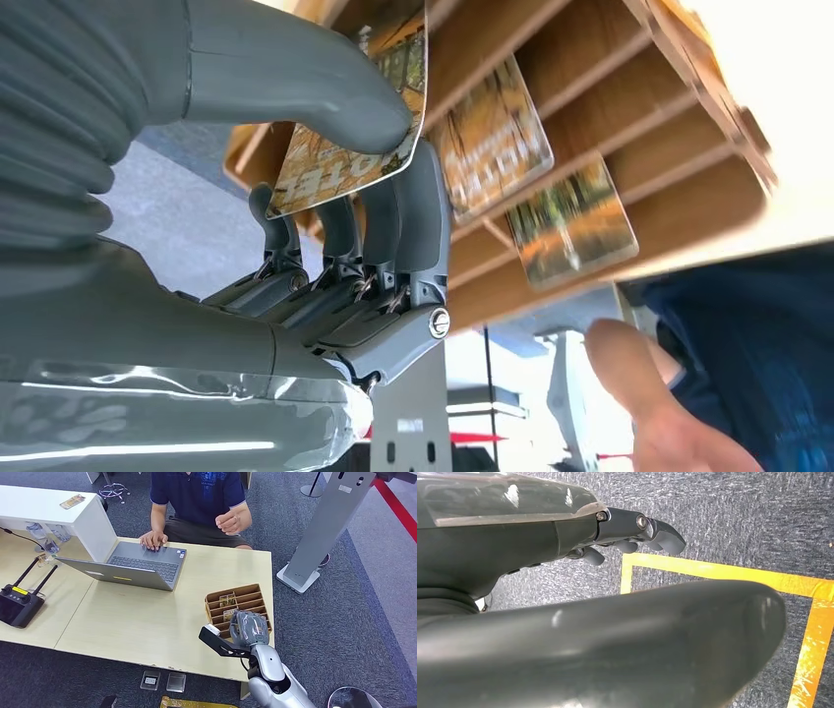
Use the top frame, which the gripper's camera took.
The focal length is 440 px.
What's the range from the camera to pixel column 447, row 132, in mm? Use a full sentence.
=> In camera coordinates, pixel column 447, row 132 has a depth of 155 mm.
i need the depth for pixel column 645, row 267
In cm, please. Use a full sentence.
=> Measured from the camera, pixel column 645, row 267 is 15.3 cm away.
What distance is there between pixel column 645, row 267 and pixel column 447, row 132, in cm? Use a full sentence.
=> The actual distance between pixel column 645, row 267 and pixel column 447, row 132 is close to 8.4 cm.
